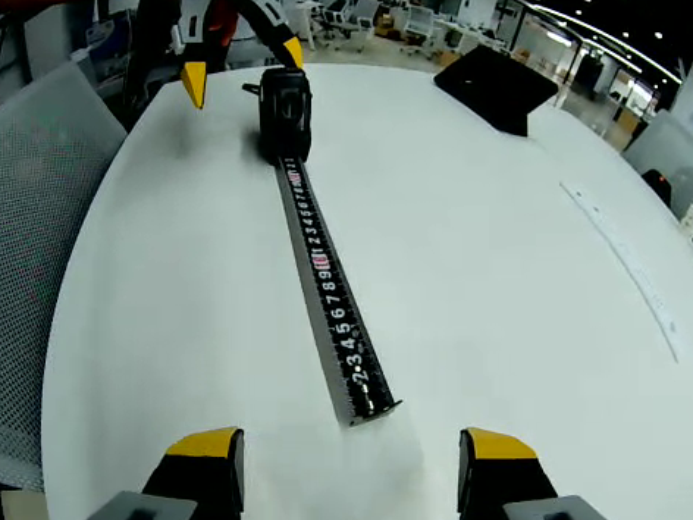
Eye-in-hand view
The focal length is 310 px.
1. Which would the camera see as farther away: the point at <248, 425> or the point at <278, 206>?
the point at <278, 206>
2. Estimate depth: the point at <266, 407>. Report lengths in centimetres.
14.9 cm
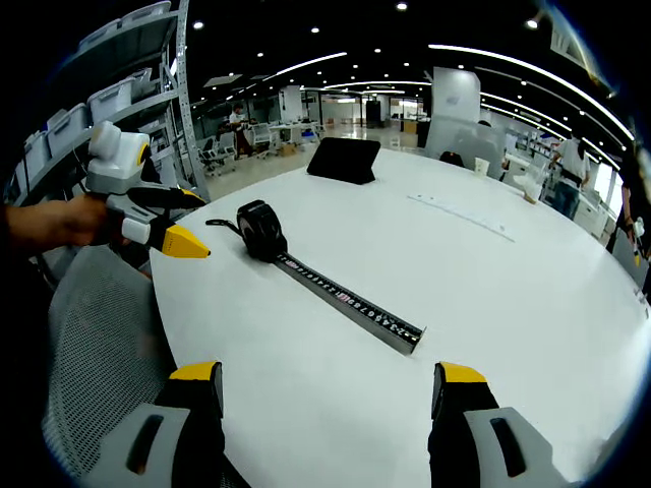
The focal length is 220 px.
3. Which would the camera see as farther away: the point at <390, 169> or the point at <343, 202>?
the point at <390, 169>
4. Estimate depth: the point at <238, 224>. Report lengths in centimetres.
33.2 cm
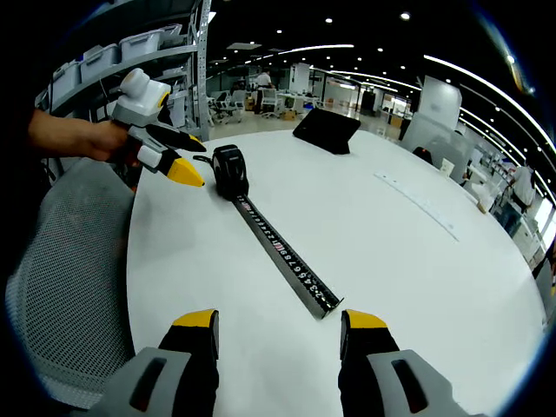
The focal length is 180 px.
5. Which would the camera see as farther away: the point at <268, 94> or the point at <300, 255>?
the point at <268, 94>
6. Estimate depth: the point at <380, 103>. Report lengths in centimetres.
425.8 cm
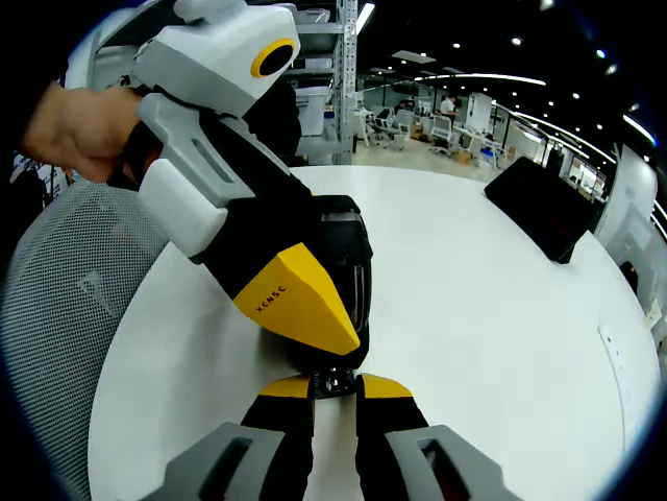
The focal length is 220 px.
7. Which would the camera see as farther away: the point at <501, 222> or the point at <415, 373>?
the point at <501, 222>
8. Estimate depth: the point at <295, 261>. Report lengths in centimetres.
7.2 cm
